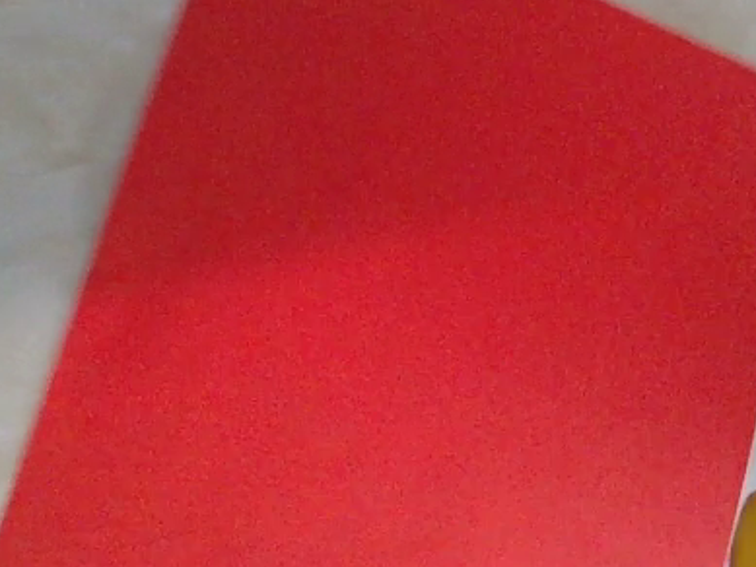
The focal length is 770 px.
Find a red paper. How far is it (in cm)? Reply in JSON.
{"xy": [407, 387], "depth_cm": 20.3}
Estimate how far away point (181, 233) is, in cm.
19.2
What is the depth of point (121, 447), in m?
0.185
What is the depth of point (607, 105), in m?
0.223
